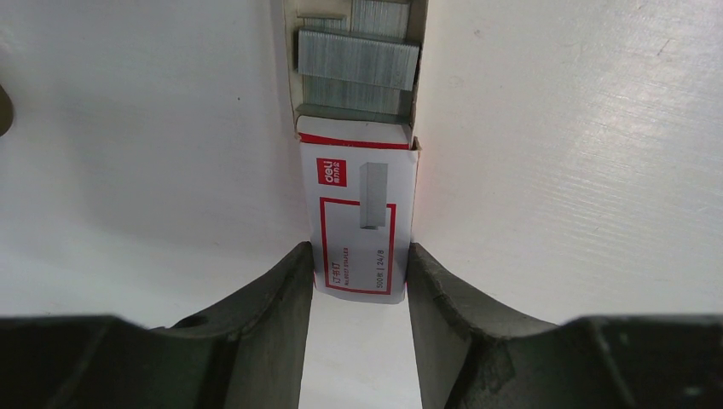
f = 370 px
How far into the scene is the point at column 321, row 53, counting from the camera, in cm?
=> Roughly 11 cm.
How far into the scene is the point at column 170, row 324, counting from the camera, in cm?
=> Roughly 22 cm.
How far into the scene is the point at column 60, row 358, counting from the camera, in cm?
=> Roughly 3 cm.
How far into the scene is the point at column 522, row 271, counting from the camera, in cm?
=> Roughly 15 cm.
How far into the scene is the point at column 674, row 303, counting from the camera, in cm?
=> Roughly 14 cm.
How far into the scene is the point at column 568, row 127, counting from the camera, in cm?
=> Roughly 11 cm.
